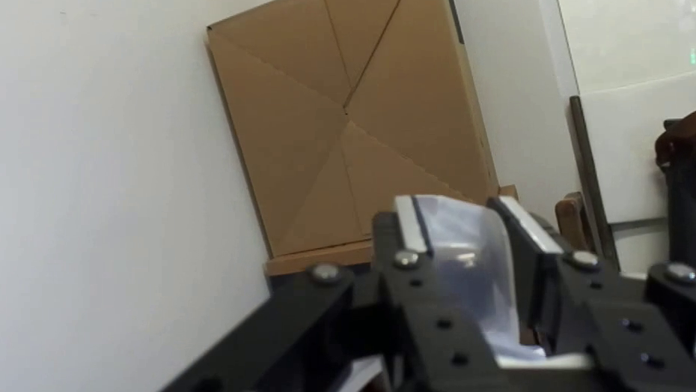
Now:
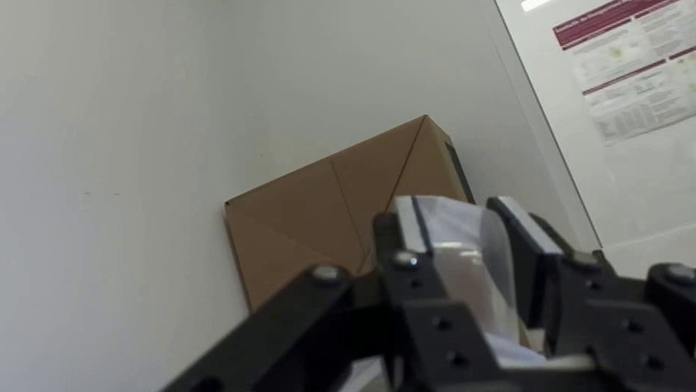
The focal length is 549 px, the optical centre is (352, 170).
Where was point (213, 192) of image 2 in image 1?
[193, 15]
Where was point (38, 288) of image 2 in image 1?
[27, 117]
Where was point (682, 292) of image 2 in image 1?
on the gripper
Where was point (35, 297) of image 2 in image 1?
[26, 126]
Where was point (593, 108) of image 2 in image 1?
out of view
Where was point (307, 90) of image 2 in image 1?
out of view
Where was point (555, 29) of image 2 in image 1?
out of view
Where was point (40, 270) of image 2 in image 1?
[26, 98]
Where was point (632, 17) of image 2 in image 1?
out of view
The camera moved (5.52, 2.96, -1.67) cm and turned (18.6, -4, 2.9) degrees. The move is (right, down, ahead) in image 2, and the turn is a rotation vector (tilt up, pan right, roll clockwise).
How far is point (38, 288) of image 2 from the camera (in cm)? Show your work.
In image 1: (27, 117)
Lens distortion: small
Without the rotation = (27, 117) rotated by (-18.6, 4, -2.9) degrees = (72, 312)
Parallax in x = 72 - 38 = 34 px
Pixels from centre = 72 - 352 = -280 px
Depth = (focal length · move right - pixels from centre · move ahead) / parallax = (549 · 5.52 - (-280) · (-1.67)) / 34 = (3030.48 - 467.6) / 34 = 2562.88 / 34 = 75.4 cm
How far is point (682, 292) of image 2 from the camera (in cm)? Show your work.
In image 1: it moves with the camera, so can't triangulate
Estimated depth ≈ 11.4 cm
